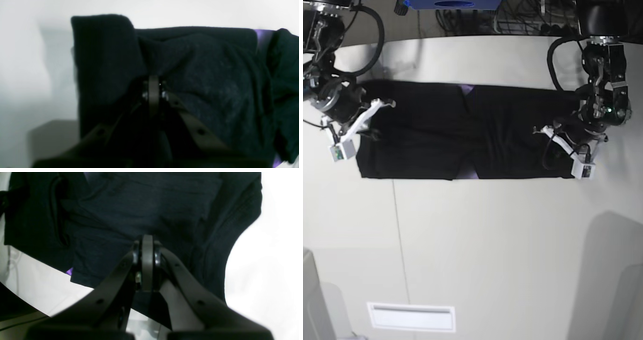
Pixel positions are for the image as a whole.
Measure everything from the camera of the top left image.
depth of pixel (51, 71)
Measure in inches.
4.4 inches.
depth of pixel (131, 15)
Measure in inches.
5.2 inches.
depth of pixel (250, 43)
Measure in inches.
6.5 inches.
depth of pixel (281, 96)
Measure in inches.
6.9 inches.
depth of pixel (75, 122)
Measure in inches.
4.5 inches.
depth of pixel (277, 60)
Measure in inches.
7.0 inches.
